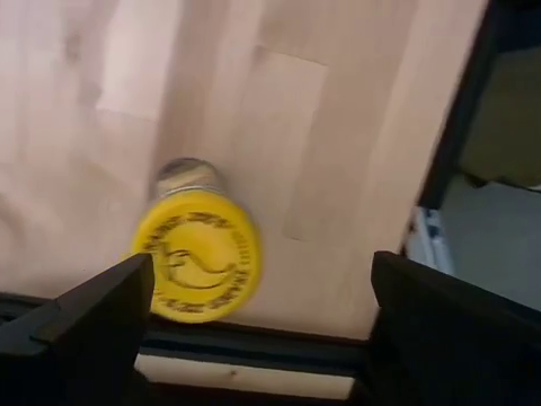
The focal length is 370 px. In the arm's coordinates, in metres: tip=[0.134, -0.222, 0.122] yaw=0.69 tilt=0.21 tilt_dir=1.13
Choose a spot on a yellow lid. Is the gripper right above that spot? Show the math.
Yellow lid: at (196, 235)
Where the gripper would land: (241, 246)
Offset right in the picture ≈ -0.016 m
Offset up in the picture ≈ 0.004 m
Picture right, in the arm's axes = (cos(yaw), sin(yaw)) = (cos(0.69), sin(0.69)) = (0.771, 0.637)
Picture up, in the arm's axes = (-sin(yaw), cos(yaw)) = (-0.637, 0.771)
Move = offset right × picture right + offset up × picture up = -0.016 × (0.771, 0.637) + 0.004 × (-0.637, 0.771) = (-0.015, -0.007) m
Goal = tip + move = (0.134, -0.222) + (-0.015, -0.007) = (0.119, -0.229) m
Distance to move = √((-0.015)² + (-0.007)²) = 0.017 m
Lined up (within 0.02 m)? 0.017 < 0.02, so yes
